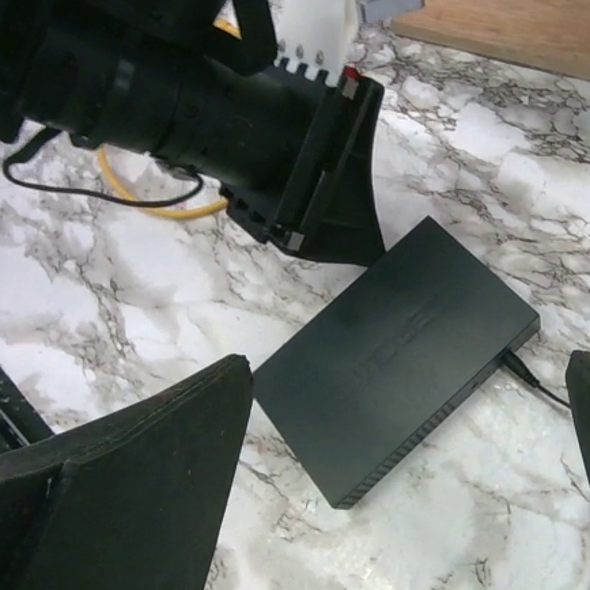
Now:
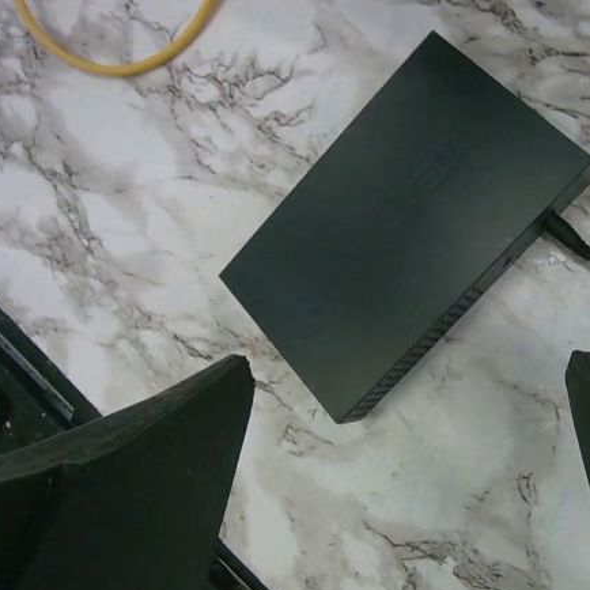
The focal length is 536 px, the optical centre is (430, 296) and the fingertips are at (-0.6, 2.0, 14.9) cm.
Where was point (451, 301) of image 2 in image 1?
[431, 412]
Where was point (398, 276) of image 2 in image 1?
[392, 391]
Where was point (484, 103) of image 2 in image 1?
[463, 270]
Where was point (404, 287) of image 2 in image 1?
[395, 399]
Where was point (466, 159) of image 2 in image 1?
[448, 307]
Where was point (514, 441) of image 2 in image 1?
[474, 531]
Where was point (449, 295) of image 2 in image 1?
[430, 407]
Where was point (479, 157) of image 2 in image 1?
[457, 307]
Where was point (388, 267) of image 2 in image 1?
[384, 383]
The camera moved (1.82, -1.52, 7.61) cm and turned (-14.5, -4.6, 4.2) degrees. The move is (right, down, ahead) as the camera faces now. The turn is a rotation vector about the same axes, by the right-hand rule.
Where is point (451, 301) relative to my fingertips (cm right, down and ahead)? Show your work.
Same point in image 1: (431, 412)
Lens distortion: small
Corrected for the turn = (431, 412) rotated by (14.5, 4.6, -4.2) degrees = (477, 273)
Shift in y = 273 - 301 = -28 px
Pixels from centre = 273 - 296 = -23 px
Depth = (focal length * move down - pixels from centre * move ahead) / shift = (536 * (-1.52) - (-23) * 7.61) / (-28) = (-814.72 - (-175.03)) / (-28) = -639.69 / (-28) = 22.8 cm
Right of the camera = (x - centre x) * depth / focal length = (451 - 430) * 22.8 / 536 = 0.9 cm
Down from the camera = (y - centre y) * depth / focal length = (301 - 296) * 22.8 / 536 = 0.2 cm
From the fingertips = (right, down, depth) - fingertips = (0.9, 0.2, 22.8) - (-0.6, 2.0, 14.9) = (1.5, -1.8, 7.9) cm
Between the fingers? no
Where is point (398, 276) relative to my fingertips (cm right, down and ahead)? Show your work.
Same point in image 1: (392, 391)
Lens distortion: small
Corrected for the turn = (392, 391) rotated by (14.5, 4.6, -4.2) degrees = (437, 255)
Shift in x = 437 - 398 = 39 px
Pixels from centre = 437 - 430 = 7 px
Depth = (focal length * move right - pixels from centre * move ahead) / shift = (536 * 1.82 - 7 * 7.61) / 39 = (975.52 - 53.27) / 39 = 922.25 / 39 = 23.6 cm
Right of the camera = (x - centre x) * depth / focal length = (398 - 430) * 23.6 / 536 = -1.4 cm
Down from the camera = (y - centre y) * depth / focal length = (276 - 296) * 23.6 / 536 = -0.9 cm
From the fingertips = (right, down, depth) - fingertips = (-1.4, -0.9, 23.6) - (-0.6, 2.0, 14.9) = (-0.8, -2.9, 8.7) cm
Between the fingers? no
